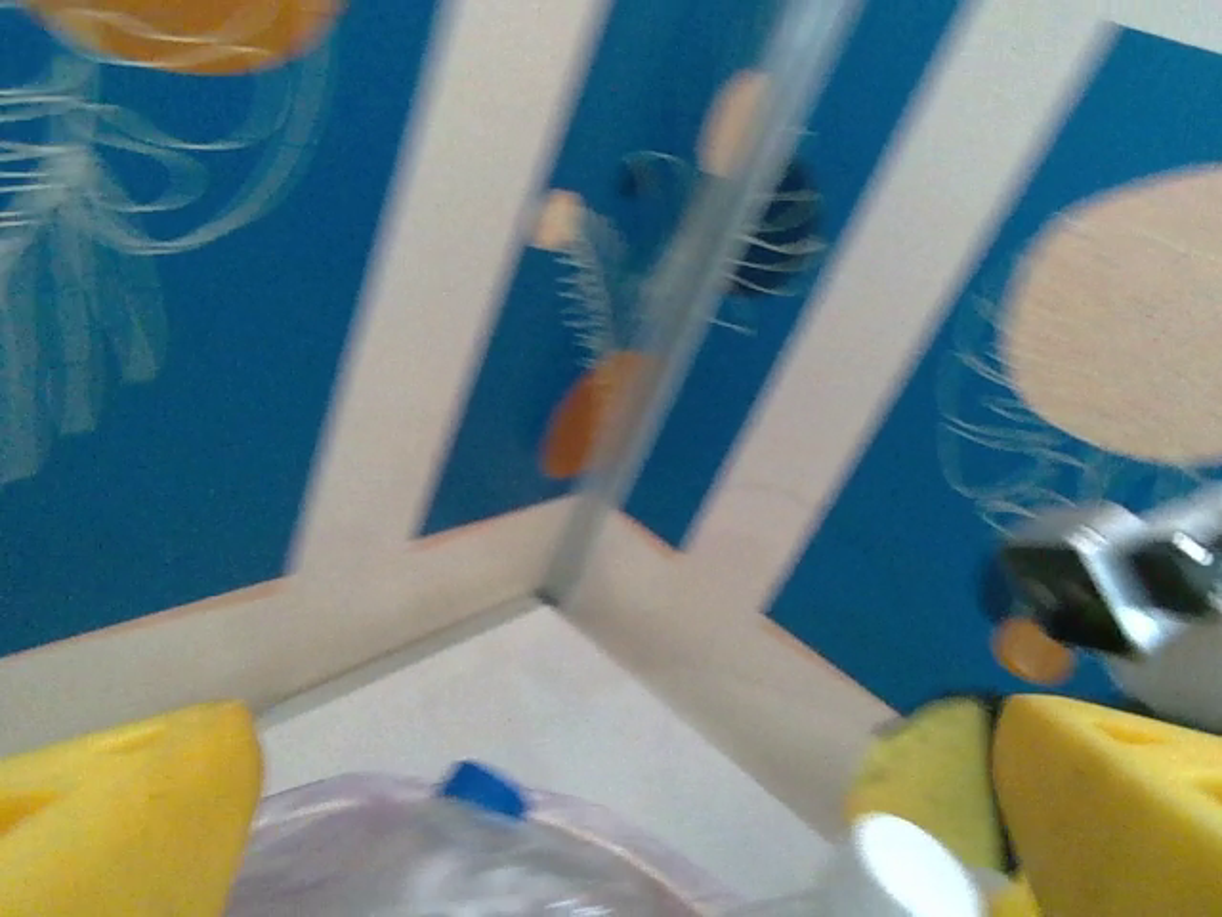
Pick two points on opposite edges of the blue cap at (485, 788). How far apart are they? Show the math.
Actual size ≈ 2.9 cm
Opposite edges: (447, 775), (530, 803)
Apparent size = √((530 − 447)² + (803 − 775)²) = 88 px
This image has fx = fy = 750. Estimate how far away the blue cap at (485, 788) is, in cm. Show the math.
Depth = focal length × actual size ÷ apparent size = 750 × 2.9 ÷ 88 = 24.7 cm
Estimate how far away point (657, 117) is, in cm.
62.8
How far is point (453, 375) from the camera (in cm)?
60.3
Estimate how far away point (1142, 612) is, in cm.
21.7
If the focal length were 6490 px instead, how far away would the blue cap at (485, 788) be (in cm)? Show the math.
Depth = focal length × actual size ÷ apparent size = 6490 × 2.9 ÷ 88 = 213.9 cm
